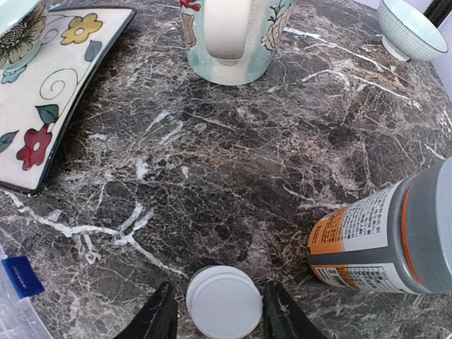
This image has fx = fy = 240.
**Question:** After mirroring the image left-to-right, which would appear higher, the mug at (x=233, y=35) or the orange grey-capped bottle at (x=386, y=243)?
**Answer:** The mug.

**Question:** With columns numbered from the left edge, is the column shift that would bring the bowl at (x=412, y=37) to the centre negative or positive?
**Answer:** Negative.

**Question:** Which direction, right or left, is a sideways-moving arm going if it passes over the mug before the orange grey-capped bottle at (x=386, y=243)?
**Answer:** Right.

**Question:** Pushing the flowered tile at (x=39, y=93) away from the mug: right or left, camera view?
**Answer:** Left.

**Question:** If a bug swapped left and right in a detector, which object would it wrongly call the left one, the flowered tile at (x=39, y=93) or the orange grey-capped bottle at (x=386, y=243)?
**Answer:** The orange grey-capped bottle.

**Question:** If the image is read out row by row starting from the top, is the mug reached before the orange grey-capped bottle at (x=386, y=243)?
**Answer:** Yes.

